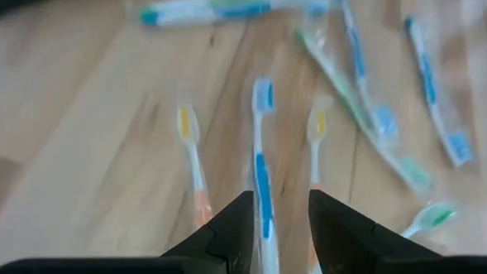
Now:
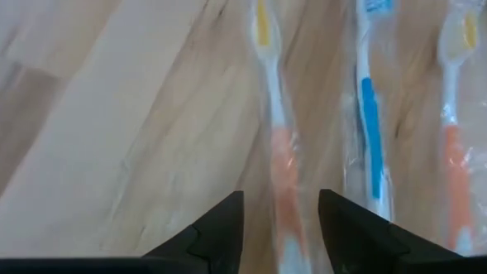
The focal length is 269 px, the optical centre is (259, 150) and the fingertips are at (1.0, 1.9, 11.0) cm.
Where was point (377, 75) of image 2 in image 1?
[267, 152]
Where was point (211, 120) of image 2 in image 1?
[148, 190]
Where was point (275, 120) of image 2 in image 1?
[197, 186]
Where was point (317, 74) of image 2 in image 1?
[225, 153]
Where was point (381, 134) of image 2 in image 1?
[270, 192]
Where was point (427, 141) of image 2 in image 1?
[302, 196]
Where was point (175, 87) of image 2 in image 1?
[120, 166]
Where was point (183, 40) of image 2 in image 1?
[126, 131]
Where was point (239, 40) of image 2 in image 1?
[169, 131]
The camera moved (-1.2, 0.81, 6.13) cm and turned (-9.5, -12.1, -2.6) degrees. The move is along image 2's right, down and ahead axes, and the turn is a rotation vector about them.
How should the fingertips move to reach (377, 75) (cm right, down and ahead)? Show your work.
Same point in image 1: (267, 152)
Lens distortion: small
Corrected for the turn = (267, 152) rotated by (9.5, 12.1, 2.6) degrees = (327, 108)
Parallax in x = 327 - 377 = -50 px
Pixels from centre = 327 - 259 = 68 px
Depth = (focal length * move right - pixels from centre * move ahead) / parallax = (269 * (-1.2) - 68 * 6.13) / (-50) = (-322.8 - 416.84) / (-50) = -739.64 / (-50) = 14.8 cm
Right of the camera = (x - centre x) * depth / focal length = (377 - 259) * 14.8 / 269 = 6.5 cm
Down from the camera = (y - centre y) * depth / focal length = (75 - 150) * 14.8 / 269 = -4.1 cm
Offset = (right, down, depth) - fingertips = (6.5, -4.1, 14.8) - (1.0, 1.9, 11.0) = (5.5, -6.0, 3.8) cm
Between the fingers? no
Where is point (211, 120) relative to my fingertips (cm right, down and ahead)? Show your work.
Same point in image 1: (148, 190)
Lens distortion: small
Corrected for the turn = (148, 190) rotated by (9.5, 12.1, 2.6) degrees = (210, 140)
Parallax in y = 140 - 120 = 20 px
Pixels from centre = 140 - 150 = -10 px
Depth = (focal length * move down - pixels from centre * move ahead) / parallax = (269 * 0.81 - (-10) * 6.13) / 20 = (217.89 - (-61.3)) / 20 = 279.19 / 20 = 14.0 cm
Right of the camera = (x - centre x) * depth / focal length = (211 - 259) * 14.0 / 269 = -2.5 cm
Down from the camera = (y - centre y) * depth / focal length = (120 - 150) * 14.0 / 269 = -1.6 cm
Offset = (right, down, depth) - fingertips = (-2.5, -1.6, 14.0) - (1.0, 1.9, 11.0) = (-3.5, -3.5, 3.0) cm
Between the fingers? no
